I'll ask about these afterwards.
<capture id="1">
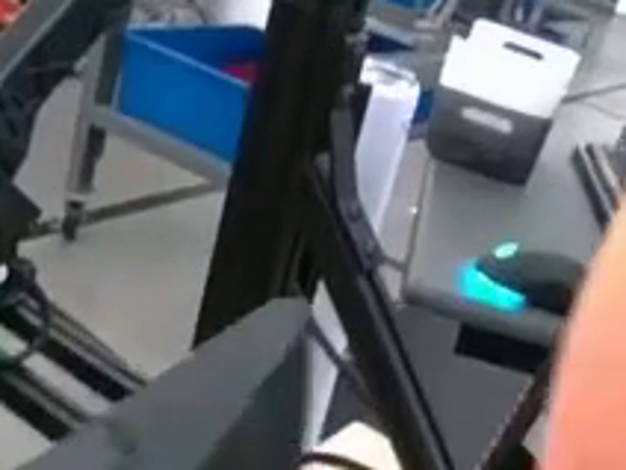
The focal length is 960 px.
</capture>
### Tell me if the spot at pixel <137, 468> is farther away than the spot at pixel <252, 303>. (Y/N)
N

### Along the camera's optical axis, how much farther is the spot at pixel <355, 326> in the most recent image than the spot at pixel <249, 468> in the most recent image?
0.364 m

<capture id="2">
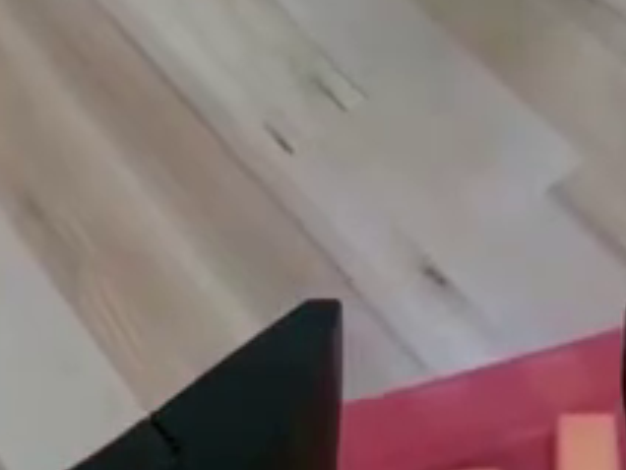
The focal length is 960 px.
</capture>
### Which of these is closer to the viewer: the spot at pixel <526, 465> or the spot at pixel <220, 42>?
The spot at pixel <526, 465>

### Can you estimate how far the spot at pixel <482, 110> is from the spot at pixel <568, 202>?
0.048 m

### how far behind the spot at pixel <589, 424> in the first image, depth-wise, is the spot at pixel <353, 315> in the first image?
0.371 m

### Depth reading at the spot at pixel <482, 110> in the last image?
0.354 m

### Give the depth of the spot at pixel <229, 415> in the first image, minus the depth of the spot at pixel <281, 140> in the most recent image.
-0.275 m

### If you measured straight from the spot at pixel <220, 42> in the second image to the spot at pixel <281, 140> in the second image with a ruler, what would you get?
0.051 m

